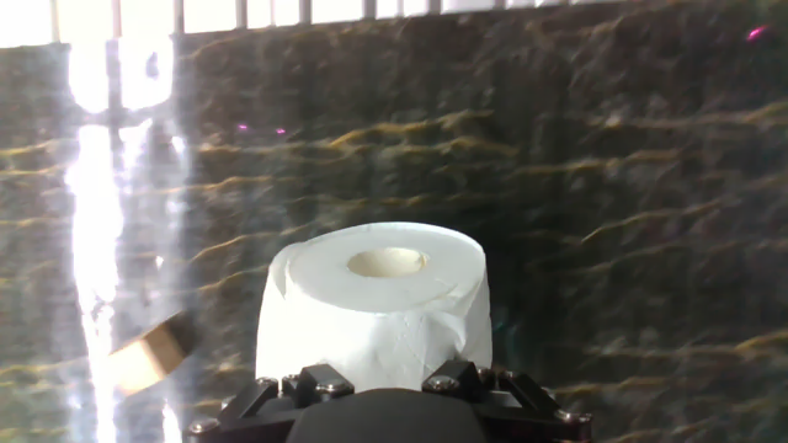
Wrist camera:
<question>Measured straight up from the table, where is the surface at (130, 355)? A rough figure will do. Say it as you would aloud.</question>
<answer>Thirty millimetres.</answer>
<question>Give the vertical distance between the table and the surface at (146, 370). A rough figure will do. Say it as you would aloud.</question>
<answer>Thirty millimetres.</answer>
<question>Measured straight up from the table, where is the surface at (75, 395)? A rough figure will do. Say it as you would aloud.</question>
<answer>Zero millimetres.</answer>
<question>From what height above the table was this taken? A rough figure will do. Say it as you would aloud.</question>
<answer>Three hundred sixty millimetres.</answer>
